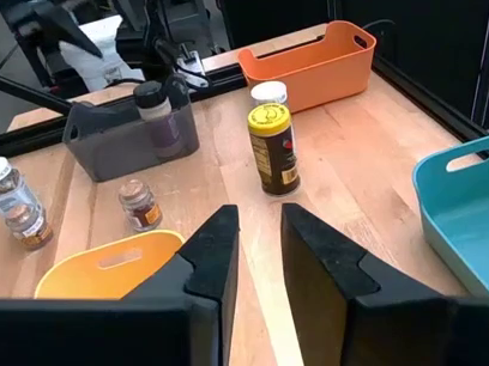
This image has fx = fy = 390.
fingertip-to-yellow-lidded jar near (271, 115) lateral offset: 44 millimeters to the right
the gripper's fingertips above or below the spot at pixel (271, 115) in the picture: below
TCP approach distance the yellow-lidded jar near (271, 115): 326 millimeters
